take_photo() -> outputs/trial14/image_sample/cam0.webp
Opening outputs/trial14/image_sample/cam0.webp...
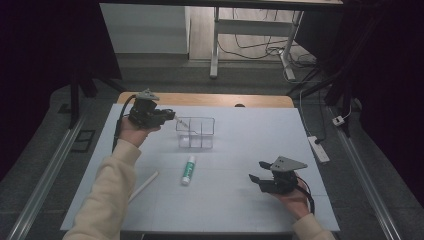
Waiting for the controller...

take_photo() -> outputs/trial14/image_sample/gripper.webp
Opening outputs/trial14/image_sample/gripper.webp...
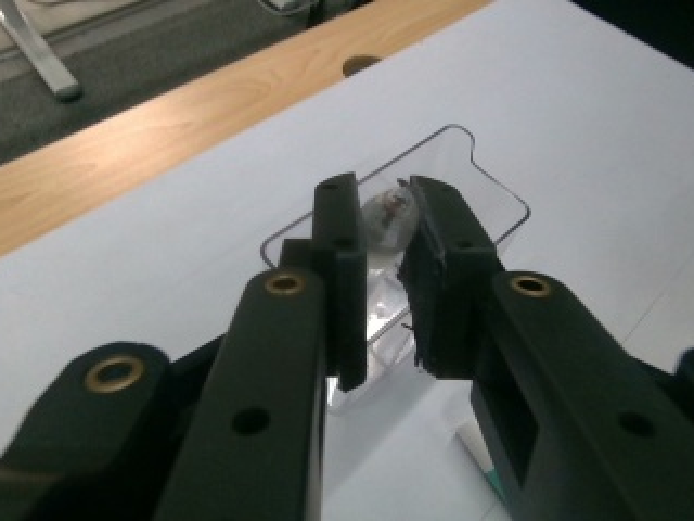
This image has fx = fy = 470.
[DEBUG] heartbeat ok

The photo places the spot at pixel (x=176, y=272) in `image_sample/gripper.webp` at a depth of 29.8 centimetres.
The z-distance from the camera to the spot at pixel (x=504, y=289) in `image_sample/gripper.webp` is 7.9 centimetres.
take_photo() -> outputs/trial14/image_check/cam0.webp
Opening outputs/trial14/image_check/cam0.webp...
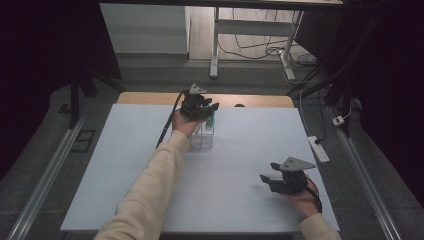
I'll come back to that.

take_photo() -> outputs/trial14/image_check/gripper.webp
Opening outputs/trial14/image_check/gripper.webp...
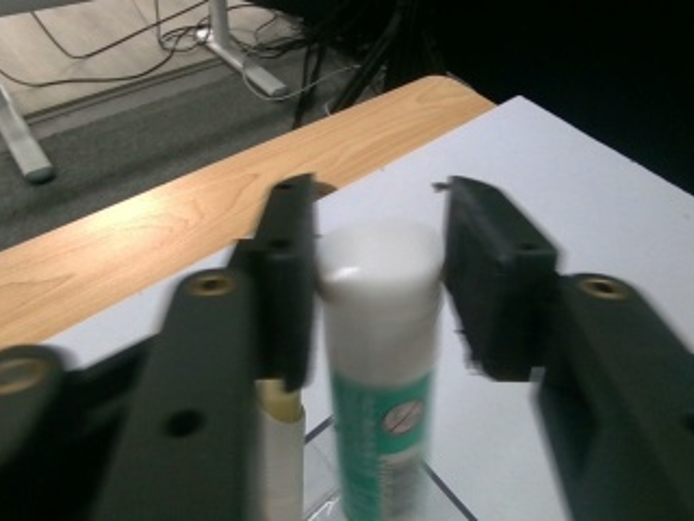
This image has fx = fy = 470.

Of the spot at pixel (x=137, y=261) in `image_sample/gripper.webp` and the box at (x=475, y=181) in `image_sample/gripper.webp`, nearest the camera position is the box at (x=475, y=181) in `image_sample/gripper.webp`.
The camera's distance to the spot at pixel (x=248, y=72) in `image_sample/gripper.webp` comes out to 44.0 centimetres.
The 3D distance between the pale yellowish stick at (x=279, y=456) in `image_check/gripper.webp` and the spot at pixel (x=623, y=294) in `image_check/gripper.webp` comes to 7.4 centimetres.
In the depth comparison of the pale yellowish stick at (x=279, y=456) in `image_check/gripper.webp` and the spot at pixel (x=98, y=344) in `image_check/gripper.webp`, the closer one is the pale yellowish stick at (x=279, y=456) in `image_check/gripper.webp`.
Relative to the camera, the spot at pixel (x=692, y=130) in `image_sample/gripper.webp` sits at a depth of 41.9 centimetres.
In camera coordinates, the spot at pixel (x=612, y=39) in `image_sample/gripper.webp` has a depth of 48.5 centimetres.
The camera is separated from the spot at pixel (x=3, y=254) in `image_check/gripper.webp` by 30.8 centimetres.
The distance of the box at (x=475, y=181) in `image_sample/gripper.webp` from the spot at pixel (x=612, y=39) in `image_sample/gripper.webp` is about 36.1 centimetres.
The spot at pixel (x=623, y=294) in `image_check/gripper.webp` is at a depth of 7.6 centimetres.
